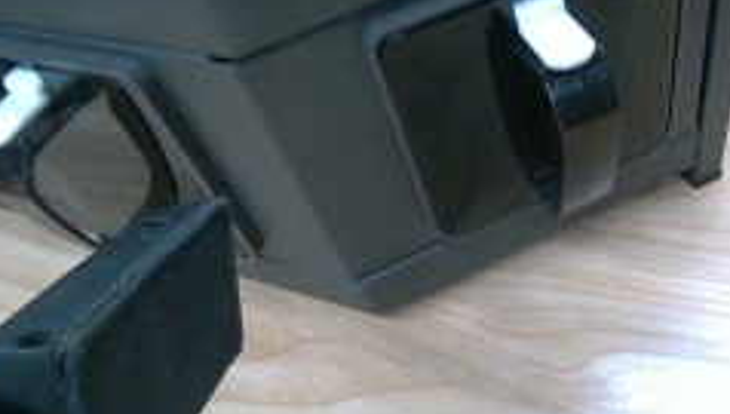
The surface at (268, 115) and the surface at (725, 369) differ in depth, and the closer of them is the surface at (268, 115).
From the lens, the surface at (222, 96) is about 16.1 centimeters away.
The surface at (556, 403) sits 20.6 centimeters from the camera.
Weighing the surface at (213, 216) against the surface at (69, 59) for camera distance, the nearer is the surface at (213, 216).
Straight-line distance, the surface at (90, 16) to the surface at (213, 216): 9.3 centimeters.
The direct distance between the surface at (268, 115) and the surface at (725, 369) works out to 15.7 centimeters.
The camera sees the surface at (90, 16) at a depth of 16.1 centimeters.
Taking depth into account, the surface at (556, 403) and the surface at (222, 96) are 13.6 centimeters apart.
